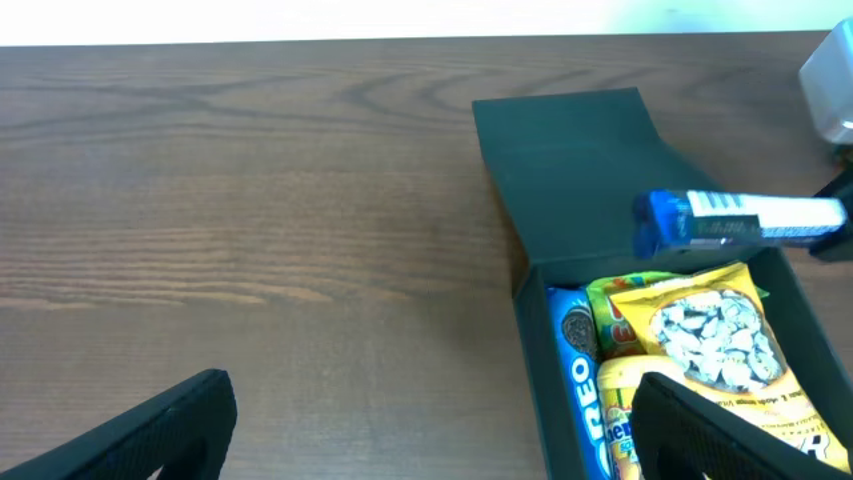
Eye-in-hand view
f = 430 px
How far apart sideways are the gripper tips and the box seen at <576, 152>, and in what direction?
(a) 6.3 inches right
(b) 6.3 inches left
(a) 6.3 inches right
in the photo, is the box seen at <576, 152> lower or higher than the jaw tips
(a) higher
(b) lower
(a) higher
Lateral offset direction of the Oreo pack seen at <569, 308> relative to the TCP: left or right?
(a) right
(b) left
(a) right
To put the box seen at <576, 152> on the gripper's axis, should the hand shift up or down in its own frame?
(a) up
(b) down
(b) down
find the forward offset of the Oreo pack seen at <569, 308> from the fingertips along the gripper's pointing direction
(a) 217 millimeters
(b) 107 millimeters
(a) 217 millimeters
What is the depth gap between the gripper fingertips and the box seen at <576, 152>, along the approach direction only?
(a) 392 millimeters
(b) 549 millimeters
(a) 392 millimeters
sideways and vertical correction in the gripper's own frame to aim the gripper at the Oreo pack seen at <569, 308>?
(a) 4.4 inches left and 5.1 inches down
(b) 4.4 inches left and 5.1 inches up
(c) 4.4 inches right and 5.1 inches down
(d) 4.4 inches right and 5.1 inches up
(c) 4.4 inches right and 5.1 inches down
